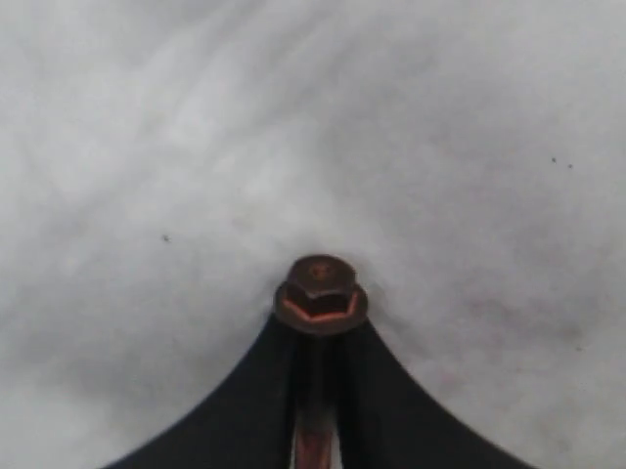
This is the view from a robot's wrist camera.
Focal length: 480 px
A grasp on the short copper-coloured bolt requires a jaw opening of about 0.8 in.
